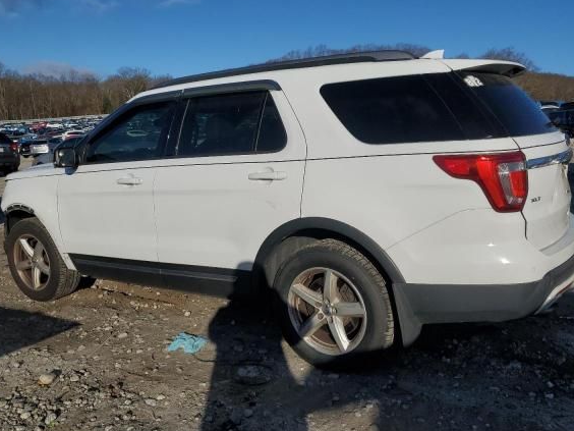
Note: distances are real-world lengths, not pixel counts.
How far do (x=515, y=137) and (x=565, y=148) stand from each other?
23.0 inches

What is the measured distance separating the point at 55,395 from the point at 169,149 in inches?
71.0

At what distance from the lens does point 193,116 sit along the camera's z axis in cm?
368

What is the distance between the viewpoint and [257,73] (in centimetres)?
343

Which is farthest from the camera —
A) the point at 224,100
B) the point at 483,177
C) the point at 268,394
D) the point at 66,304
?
the point at 66,304

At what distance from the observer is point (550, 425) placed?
2.62 metres

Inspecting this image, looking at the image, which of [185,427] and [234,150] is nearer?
[185,427]

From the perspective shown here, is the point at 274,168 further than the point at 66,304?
No

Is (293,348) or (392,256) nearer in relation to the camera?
(392,256)

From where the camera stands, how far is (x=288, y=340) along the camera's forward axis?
335cm

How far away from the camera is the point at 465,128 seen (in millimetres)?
2663

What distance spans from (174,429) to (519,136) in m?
2.43

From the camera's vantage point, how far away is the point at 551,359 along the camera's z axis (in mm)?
3276

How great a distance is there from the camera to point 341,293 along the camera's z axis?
10.3 feet

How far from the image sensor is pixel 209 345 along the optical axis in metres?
3.73

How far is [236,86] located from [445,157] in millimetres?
1559

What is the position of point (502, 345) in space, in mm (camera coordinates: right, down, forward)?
(1468, 888, 3451)

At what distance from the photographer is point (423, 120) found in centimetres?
277

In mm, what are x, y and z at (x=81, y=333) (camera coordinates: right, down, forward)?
(-1651, 950, 4037)

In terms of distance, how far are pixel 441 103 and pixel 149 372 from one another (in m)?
2.51

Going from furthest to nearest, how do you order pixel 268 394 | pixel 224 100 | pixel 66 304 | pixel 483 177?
pixel 66 304 > pixel 224 100 > pixel 268 394 > pixel 483 177

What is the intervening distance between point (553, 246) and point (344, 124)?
1354 millimetres

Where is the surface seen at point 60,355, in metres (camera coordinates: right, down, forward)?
(-1.65, 1.02, 3.66)
